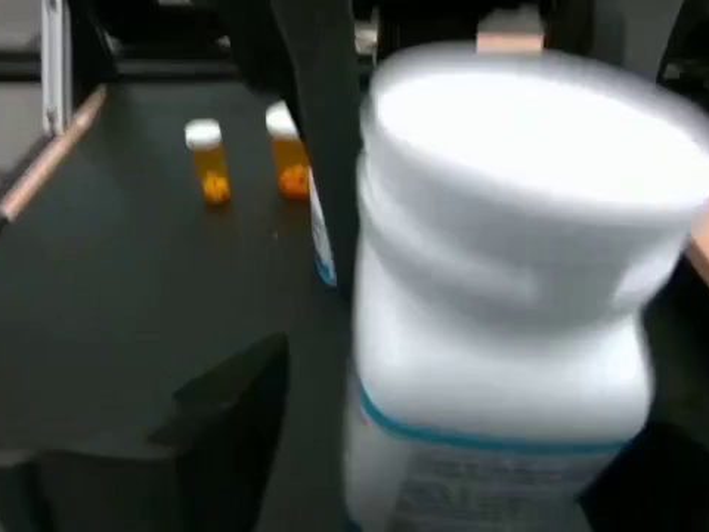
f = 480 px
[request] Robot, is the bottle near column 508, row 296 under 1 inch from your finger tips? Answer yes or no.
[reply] No
